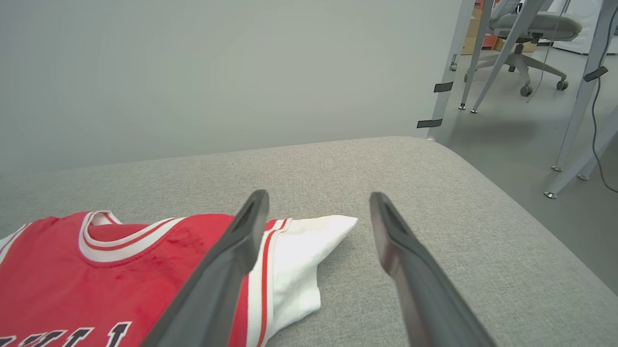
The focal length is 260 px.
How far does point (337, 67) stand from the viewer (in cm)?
55.5

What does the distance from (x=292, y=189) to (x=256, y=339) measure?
18.0 centimetres

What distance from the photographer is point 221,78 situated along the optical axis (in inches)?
21.54

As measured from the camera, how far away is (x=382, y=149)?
1.366 ft

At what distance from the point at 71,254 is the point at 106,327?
10.5cm

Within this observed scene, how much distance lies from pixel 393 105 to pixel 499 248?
1.452ft

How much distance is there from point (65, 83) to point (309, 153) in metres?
0.552

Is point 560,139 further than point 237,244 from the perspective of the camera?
Yes

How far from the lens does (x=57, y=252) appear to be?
0.241 metres

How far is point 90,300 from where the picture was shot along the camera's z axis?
0.202 m

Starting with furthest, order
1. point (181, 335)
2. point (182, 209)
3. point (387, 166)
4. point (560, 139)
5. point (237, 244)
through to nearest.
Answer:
point (560, 139) → point (387, 166) → point (182, 209) → point (237, 244) → point (181, 335)

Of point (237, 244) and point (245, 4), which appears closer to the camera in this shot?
point (237, 244)

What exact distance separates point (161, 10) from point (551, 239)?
0.681 m

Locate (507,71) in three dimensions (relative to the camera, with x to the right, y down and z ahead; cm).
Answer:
(168.5, -86.6, 211.1)

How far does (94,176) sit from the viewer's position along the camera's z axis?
0.367 meters

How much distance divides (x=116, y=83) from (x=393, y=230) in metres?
0.659

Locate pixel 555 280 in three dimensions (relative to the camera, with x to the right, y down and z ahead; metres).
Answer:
(0.220, 0.096, 0.215)

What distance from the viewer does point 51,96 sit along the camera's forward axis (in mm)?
532

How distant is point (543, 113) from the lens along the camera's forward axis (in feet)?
4.741

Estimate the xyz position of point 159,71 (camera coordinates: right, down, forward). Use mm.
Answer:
(-312, -213, 526)

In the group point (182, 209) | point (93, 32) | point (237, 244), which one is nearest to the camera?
point (237, 244)

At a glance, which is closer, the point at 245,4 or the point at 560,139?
the point at 245,4

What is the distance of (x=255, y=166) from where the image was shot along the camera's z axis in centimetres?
37.5
